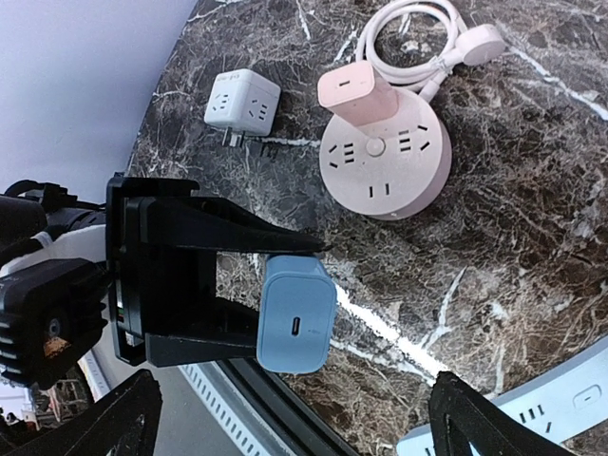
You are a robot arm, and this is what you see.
If the camera swivels sideways, in which direction, right or left, does the white power strip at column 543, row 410 get centred before it is lost? -> right
Tap the white power strip on its left side, camera view. Does the white power strip end up closer or farther, relative to the plug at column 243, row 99? -> farther
After rotating the image 180 degrees, would the white power strip be shown higher than the plug? -> yes
